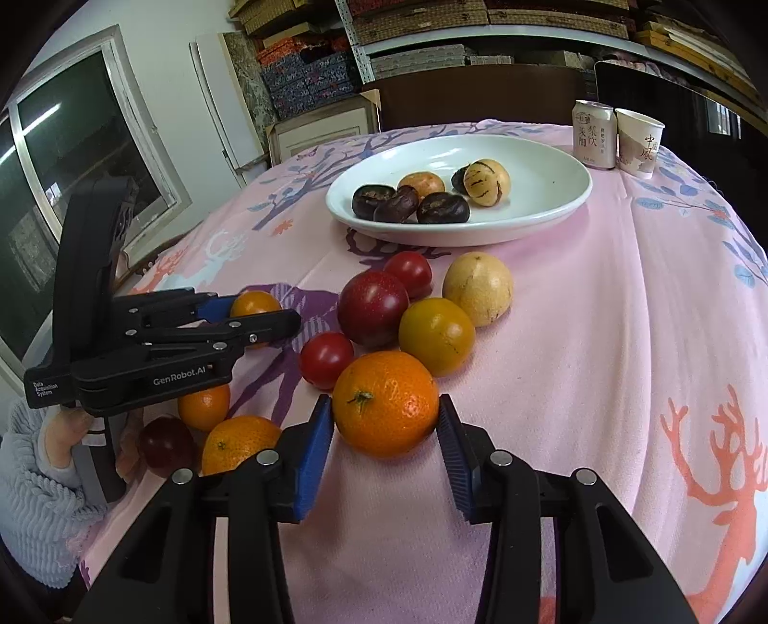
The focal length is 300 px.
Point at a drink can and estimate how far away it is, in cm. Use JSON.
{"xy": [594, 135], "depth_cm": 24.0}
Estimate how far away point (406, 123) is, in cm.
100.0
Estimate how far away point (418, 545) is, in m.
0.094
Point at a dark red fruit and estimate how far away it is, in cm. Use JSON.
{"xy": [166, 447], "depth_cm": 12.0}
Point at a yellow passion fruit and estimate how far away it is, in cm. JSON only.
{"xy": [478, 288], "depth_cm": 14.1}
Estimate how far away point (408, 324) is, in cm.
13.7
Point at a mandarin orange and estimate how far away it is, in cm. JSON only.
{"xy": [385, 403], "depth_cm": 10.0}
